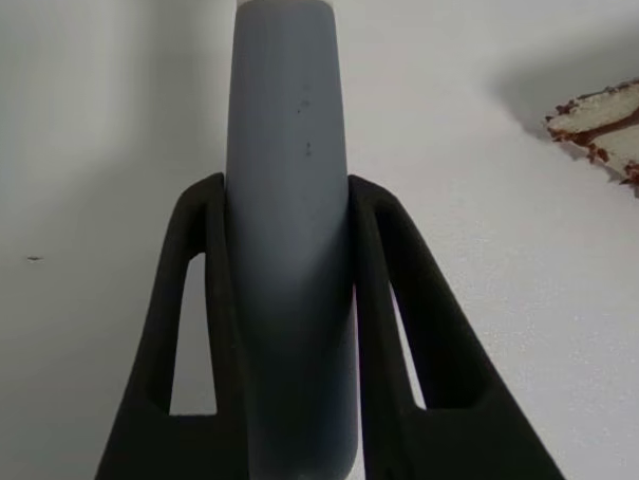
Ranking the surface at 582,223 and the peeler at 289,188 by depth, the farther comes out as the surface at 582,223.
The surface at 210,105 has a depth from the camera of 171 mm.
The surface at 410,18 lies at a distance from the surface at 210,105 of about 59 mm.
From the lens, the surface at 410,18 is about 186 mm away.
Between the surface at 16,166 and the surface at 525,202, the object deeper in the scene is the surface at 525,202.
